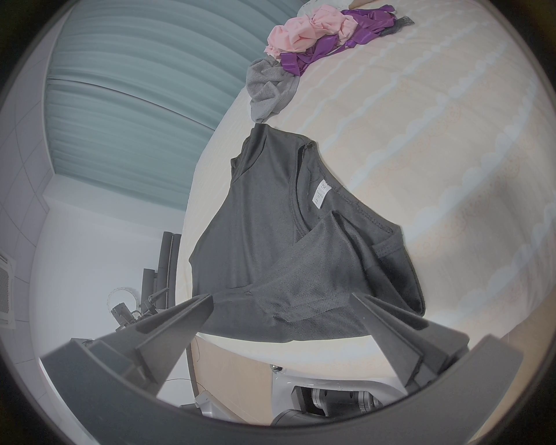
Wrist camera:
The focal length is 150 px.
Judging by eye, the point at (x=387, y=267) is 0.105 metres from the camera.
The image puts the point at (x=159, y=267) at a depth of 1.772 metres.
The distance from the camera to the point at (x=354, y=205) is 0.143 metres.
